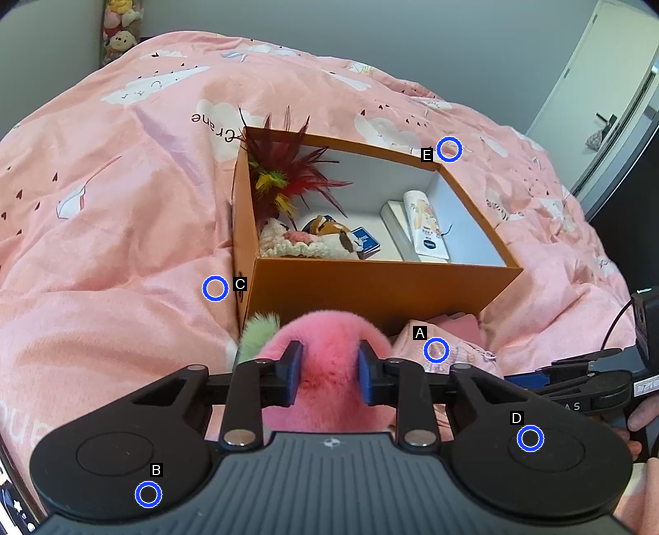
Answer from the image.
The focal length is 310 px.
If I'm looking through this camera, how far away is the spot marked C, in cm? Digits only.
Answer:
26.2
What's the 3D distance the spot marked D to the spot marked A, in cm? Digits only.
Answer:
21.7
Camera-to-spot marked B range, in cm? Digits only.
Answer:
3.8
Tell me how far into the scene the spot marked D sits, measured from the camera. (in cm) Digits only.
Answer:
5.1
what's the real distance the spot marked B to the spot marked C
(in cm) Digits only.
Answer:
23.7
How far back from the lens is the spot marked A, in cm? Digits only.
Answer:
26.0
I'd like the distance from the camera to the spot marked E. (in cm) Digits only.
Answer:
64.4
